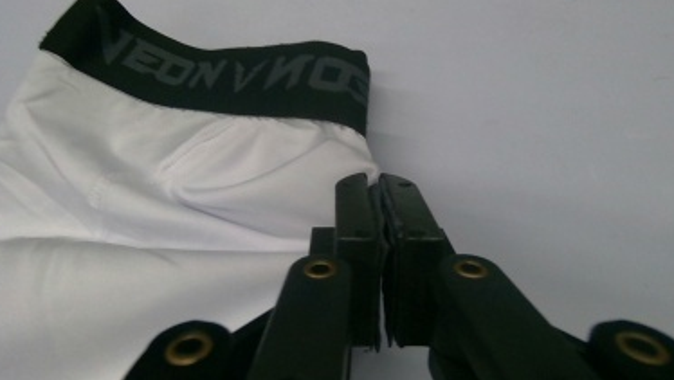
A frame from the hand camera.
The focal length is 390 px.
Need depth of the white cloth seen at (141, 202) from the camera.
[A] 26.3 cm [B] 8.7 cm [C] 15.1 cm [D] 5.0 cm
[C]
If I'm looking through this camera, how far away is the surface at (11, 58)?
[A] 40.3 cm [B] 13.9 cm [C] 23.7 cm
[C]
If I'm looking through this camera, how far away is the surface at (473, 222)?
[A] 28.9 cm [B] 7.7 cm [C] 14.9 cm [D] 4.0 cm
[C]
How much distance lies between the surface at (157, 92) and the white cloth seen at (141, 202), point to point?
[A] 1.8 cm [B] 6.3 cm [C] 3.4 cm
[B]
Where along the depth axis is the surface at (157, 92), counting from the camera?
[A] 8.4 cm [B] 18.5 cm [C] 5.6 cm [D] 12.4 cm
[B]
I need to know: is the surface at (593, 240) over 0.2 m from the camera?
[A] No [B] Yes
[A]
